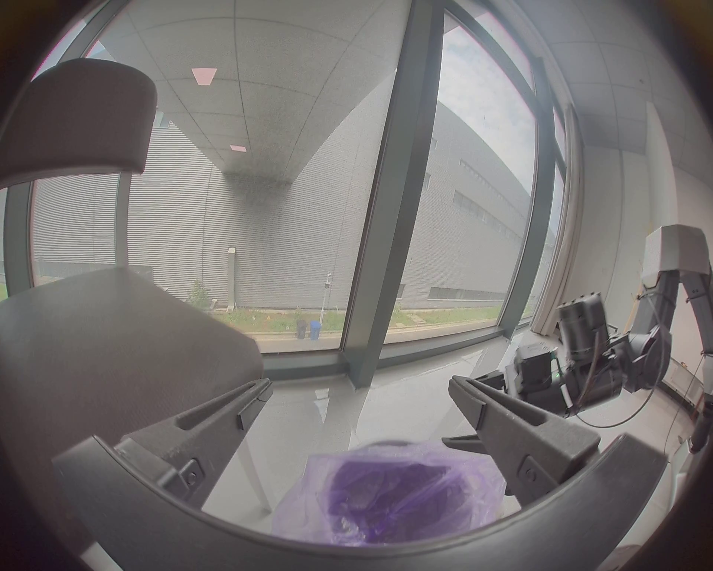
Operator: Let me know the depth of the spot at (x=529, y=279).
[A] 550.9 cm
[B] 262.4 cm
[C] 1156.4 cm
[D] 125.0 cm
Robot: D
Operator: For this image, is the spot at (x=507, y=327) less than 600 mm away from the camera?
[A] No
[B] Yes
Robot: A
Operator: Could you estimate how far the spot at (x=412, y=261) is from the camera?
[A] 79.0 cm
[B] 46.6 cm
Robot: A
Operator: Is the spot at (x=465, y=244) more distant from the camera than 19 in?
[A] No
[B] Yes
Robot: B
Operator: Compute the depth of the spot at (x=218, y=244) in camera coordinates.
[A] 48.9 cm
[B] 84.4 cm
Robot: A
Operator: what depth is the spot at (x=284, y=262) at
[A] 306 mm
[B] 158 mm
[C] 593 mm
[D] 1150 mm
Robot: C
